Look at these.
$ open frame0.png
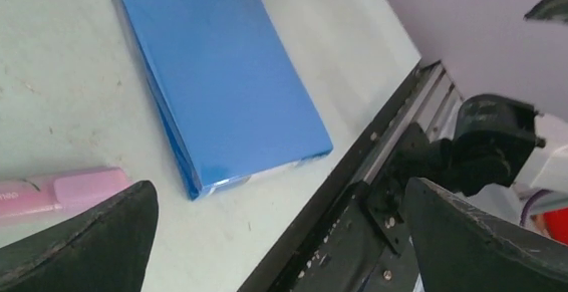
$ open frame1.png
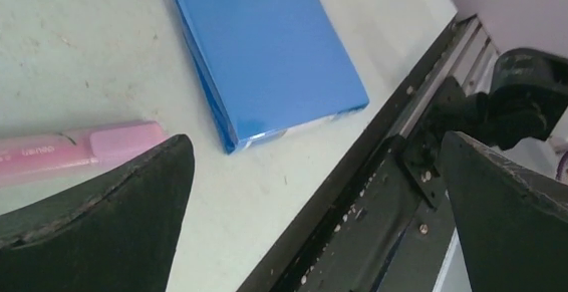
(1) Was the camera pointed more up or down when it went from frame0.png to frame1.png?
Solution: down
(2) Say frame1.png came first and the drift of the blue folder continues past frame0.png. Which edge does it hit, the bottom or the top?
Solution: the bottom
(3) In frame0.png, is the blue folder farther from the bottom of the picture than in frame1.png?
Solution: no
